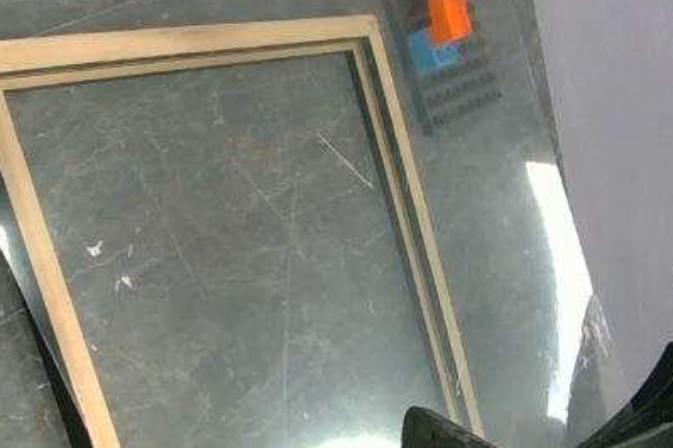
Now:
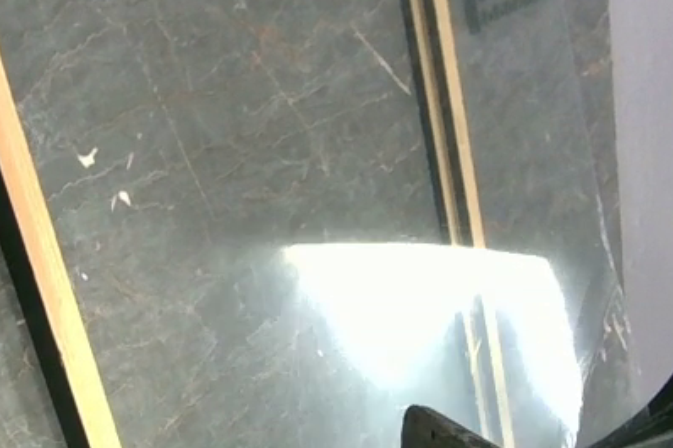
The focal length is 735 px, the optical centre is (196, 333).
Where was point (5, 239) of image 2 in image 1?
[30, 315]
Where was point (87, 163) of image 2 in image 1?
[94, 253]
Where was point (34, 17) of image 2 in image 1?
[50, 138]
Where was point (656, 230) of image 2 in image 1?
[620, 302]
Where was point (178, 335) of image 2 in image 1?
[176, 398]
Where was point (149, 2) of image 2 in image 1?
[143, 122]
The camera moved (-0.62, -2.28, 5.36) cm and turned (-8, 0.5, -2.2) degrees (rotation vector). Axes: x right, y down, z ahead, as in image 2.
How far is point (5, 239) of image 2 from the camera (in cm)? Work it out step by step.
Match in image 1: (30, 315)
Lens distortion: small
Corrected for the turn = (30, 315) rotated by (8, -0.5, 2.2) degrees = (24, 205)
Parallax in y = 205 - 239 = -34 px
Pixels from centre = 205 - 333 = -128 px
Depth = (focal length * move down - pixels from centre * move ahead) / parallax = (735 * (-2.28) - (-128) * 5.36) / (-34) = (-1675.8 - (-686.08)) / (-34) = -989.72 / (-34) = 29.1 cm
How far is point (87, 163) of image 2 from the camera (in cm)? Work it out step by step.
Match in image 1: (94, 253)
Lens distortion: small
Corrected for the turn = (94, 253) rotated by (8, -0.5, 2.2) degrees = (90, 143)
Parallax in y = 143 - 163 = -20 px
Pixels from centre = 143 - 333 = -190 px
Depth = (focal length * move down - pixels from centre * move ahead) / parallax = (735 * (-2.28) - (-190) * 5.36) / (-20) = (-1675.8 - (-1018.4)) / (-20) = -657.4 / (-20) = 32.9 cm
